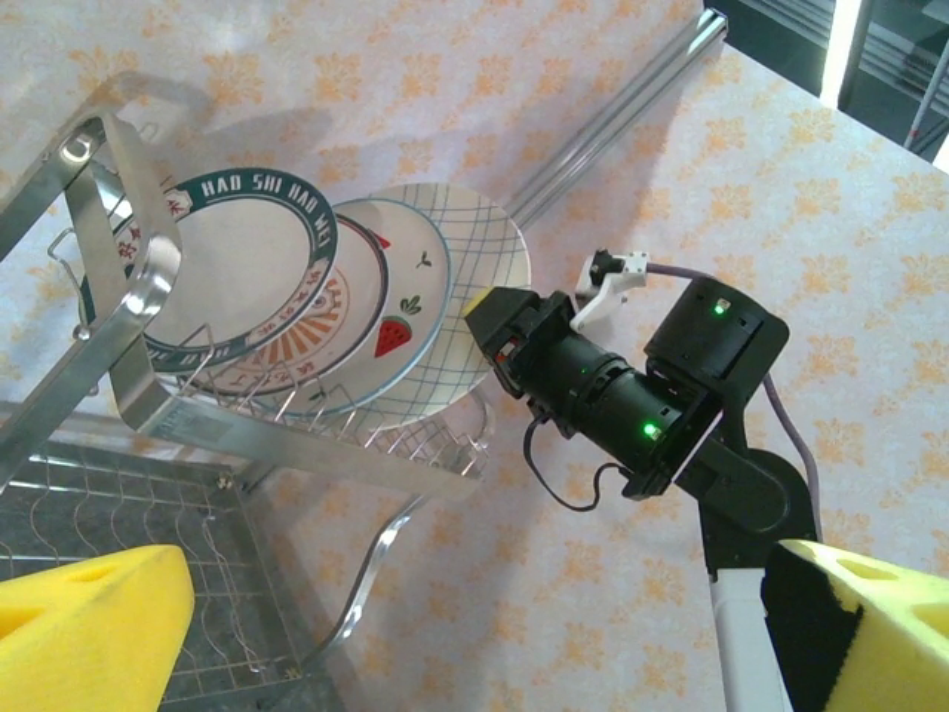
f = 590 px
1. To look directly at the dark-rimmed patterned plate located at (237, 267), should a person facing the camera head-on turn right or left?
Right
2. If I poke the dark-rimmed patterned plate located at (237, 267) on its left side, will it slide toward the centre of the photo?
Yes
